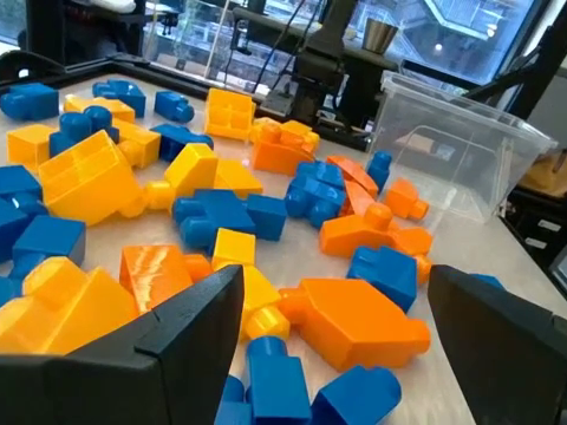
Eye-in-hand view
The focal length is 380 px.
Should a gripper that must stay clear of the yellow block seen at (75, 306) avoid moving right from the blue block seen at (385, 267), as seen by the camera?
no
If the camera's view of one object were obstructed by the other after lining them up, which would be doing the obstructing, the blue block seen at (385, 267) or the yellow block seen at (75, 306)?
the yellow block
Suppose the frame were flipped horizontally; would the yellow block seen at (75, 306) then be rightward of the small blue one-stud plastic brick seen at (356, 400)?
yes
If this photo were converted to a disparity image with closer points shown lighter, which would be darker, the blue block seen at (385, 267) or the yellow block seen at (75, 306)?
the blue block
